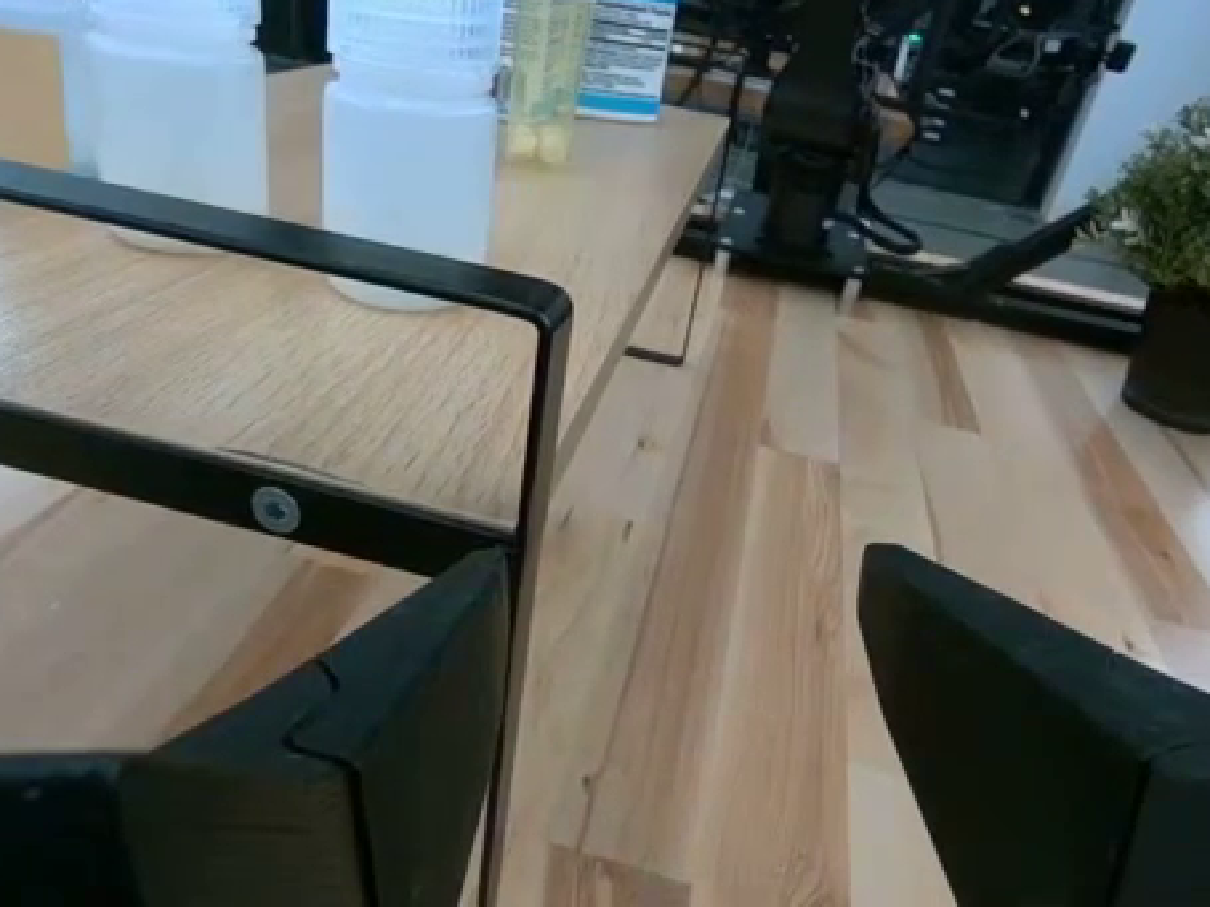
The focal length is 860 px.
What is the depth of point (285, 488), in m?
0.122
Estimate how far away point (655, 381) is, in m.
0.512
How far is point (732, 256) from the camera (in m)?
0.712
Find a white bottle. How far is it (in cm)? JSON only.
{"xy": [416, 17], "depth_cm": 14.7}
